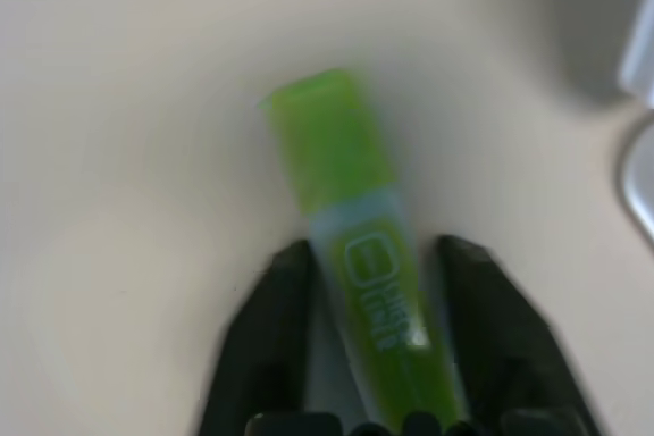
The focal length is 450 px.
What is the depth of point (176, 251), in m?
0.116
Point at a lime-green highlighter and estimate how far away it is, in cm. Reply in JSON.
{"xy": [338, 167], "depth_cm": 10.3}
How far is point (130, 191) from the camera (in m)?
0.118
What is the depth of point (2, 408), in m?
0.117
